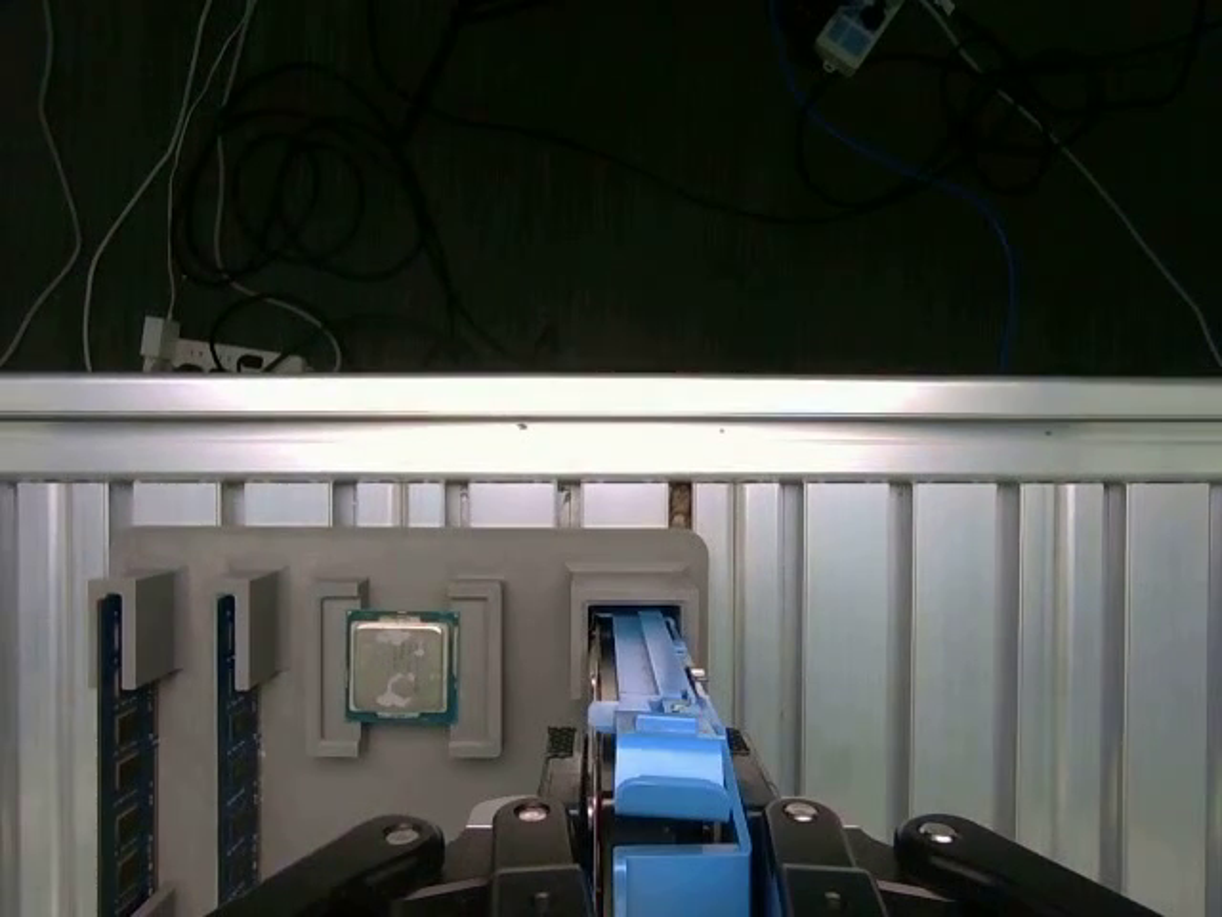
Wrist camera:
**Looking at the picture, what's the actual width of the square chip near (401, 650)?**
1.4 inches

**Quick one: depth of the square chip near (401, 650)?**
9.7 inches

